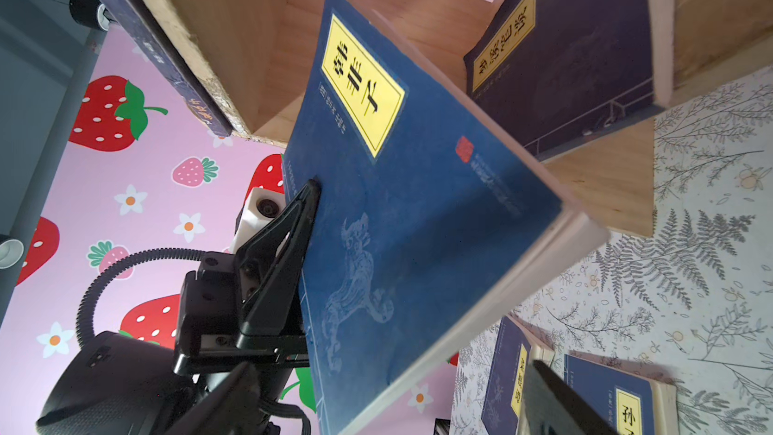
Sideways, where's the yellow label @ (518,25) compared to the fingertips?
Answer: Right: 9.1 centimetres.
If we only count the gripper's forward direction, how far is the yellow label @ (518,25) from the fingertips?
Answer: 19.7 centimetres.
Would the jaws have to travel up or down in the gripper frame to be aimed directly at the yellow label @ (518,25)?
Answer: Up.
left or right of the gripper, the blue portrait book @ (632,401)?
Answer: Right.
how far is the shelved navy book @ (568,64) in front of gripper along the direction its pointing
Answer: 12.1 centimetres.
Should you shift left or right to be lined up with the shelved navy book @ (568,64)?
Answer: Right.
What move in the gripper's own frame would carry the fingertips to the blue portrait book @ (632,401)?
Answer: Right: 23.4 centimetres, down: 20.8 centimetres, forward: 13.1 centimetres.
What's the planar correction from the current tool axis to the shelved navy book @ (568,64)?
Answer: Right: 9.5 centimetres, up: 7.6 centimetres.
